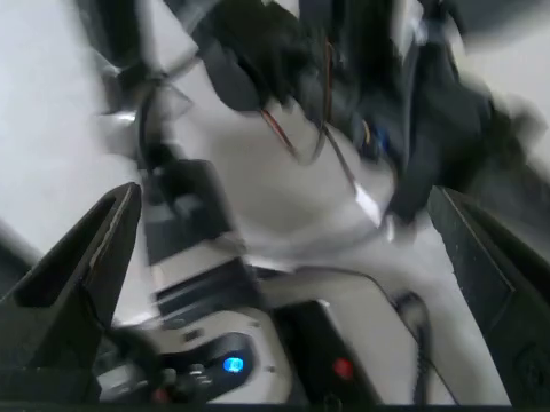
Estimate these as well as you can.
### Please determine whether the point at (198, 151) is closer to the camera than the point at (205, 277).
nope

### Give me the range from the camera to the point at (186, 299). (Unit: centimeters) Just the number.
60.1

### Note to self: check how much farther the point at (351, 272) is from the camera than the point at (195, 246). (Unit: centimeters) Just the number.
31.4

### Ranking the point at (225, 382) and the point at (387, 323) by distance from the camera, which comes out farther?
point at (387, 323)

